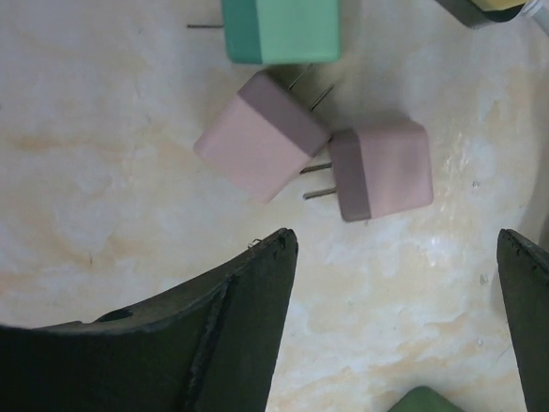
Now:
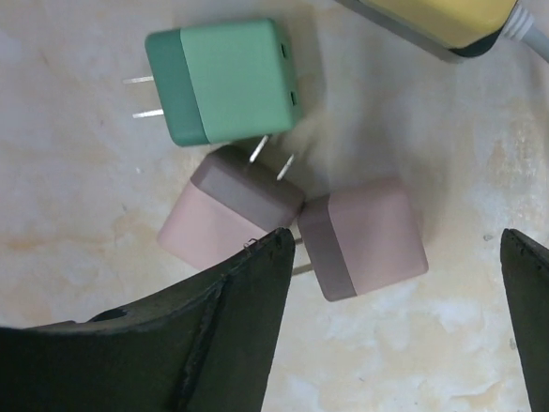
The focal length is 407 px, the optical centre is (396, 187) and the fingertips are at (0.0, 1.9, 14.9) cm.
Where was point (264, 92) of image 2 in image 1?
[319, 23]
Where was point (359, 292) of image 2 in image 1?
[373, 216]
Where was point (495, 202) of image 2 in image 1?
[487, 153]
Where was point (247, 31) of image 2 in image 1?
out of view
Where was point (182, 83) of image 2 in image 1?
[246, 1]
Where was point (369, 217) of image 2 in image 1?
[393, 150]
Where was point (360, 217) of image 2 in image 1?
[386, 149]
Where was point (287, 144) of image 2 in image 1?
[319, 79]
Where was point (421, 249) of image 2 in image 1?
[431, 185]
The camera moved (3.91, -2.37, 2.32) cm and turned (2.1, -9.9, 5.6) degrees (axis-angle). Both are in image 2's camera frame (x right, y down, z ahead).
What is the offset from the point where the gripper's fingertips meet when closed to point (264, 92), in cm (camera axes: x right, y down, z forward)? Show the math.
Same point in image 1: (319, 23)
Lens distortion: small
Corrected for the turn = (319, 23) rotated by (-2.1, 9.9, -5.6) degrees = (376, 48)
Shift in x = 376 - 264 = 112 px
Pixels from centre = 376 - 396 = -20 px
Depth = (focal length * move right - pixels from centre * move ahead) / shift = (407 * 3.91 - (-20) * 2.32) / 112 = (1591.37 - (-46.4)) / 112 = 1637.77 / 112 = 14.6 cm
Right of the camera = (x - centre x) * depth / focal length = (264 - 396) * 14.6 / 407 = -4.7 cm
Down from the camera = (y - centre y) * depth / focal length = (92 - 187) * 14.6 / 407 = -3.4 cm
From the fingertips = (right, down, depth) - fingertips = (-4.7, -3.4, 14.6) - (0.0, 1.9, 14.9) = (-4.7, -5.3, -0.3) cm
Would closing now pinch that exact spot? no
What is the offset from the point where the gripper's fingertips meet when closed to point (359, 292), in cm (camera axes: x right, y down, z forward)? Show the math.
Same point in image 1: (373, 216)
Lens distortion: small
Corrected for the turn = (373, 216) rotated by (-2.1, 9.9, -5.6) degrees = (447, 230)
Shift in x = 447 - 359 = 88 px
Pixels from centre = 447 - 396 = 51 px
Depth = (focal length * move right - pixels from centre * move ahead) / shift = (407 * 3.91 - 51 * 2.32) / 88 = (1591.37 - 118.32) / 88 = 1473.05 / 88 = 16.7 cm
Right of the camera = (x - centre x) * depth / focal length = (359 - 396) * 16.7 / 407 = -1.5 cm
Down from the camera = (y - centre y) * depth / focal length = (292 - 187) * 16.7 / 407 = 4.3 cm
From the fingertips = (right, down, depth) - fingertips = (-1.5, 4.3, 16.7) - (0.0, 1.9, 14.9) = (-1.5, 2.4, 1.8) cm
Would closing now pinch that exact spot? no
